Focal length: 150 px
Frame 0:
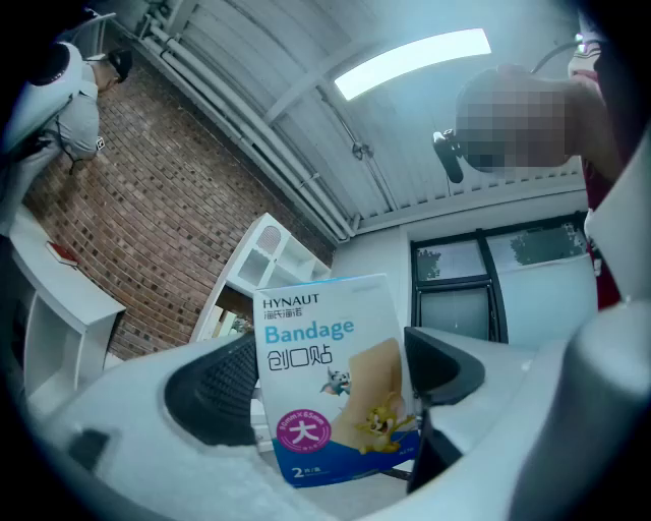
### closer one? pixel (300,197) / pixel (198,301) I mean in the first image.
Pixel (198,301).

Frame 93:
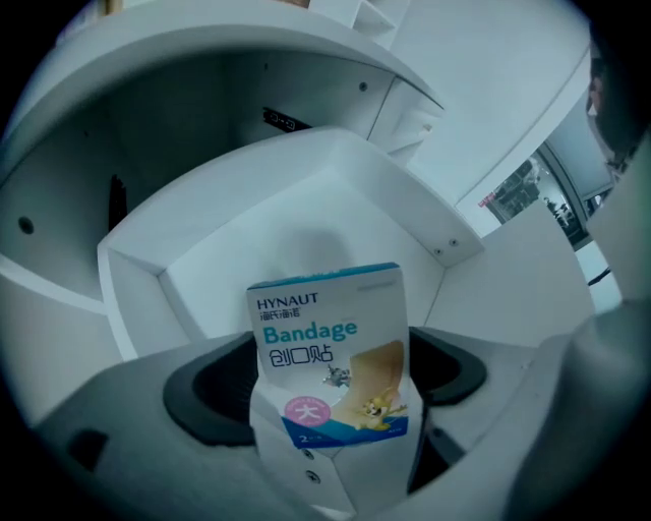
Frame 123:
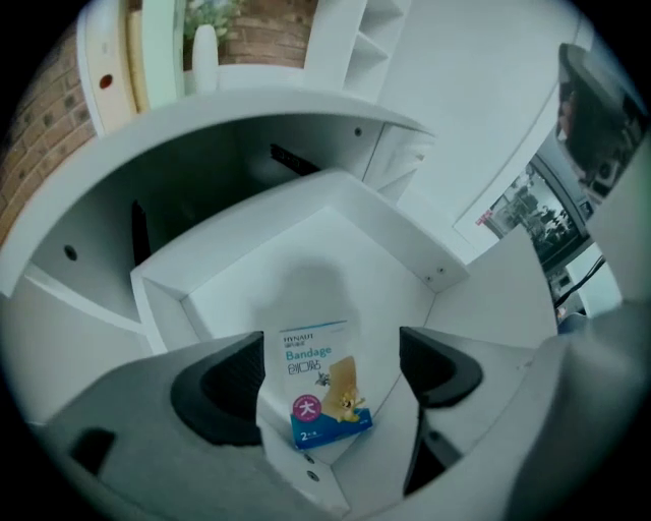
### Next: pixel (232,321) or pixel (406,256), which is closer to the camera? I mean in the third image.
Pixel (232,321).

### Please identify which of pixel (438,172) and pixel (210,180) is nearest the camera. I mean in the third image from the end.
Pixel (210,180).

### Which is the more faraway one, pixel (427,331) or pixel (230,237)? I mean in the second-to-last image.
Pixel (230,237).

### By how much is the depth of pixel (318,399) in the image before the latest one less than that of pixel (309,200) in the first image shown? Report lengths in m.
1.72 meters.

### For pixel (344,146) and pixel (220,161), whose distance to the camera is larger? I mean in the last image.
Pixel (220,161).

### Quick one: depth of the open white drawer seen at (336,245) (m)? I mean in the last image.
0.26 meters.

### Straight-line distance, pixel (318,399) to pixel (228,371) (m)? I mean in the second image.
0.06 meters.

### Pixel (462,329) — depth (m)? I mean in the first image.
1.23 meters.

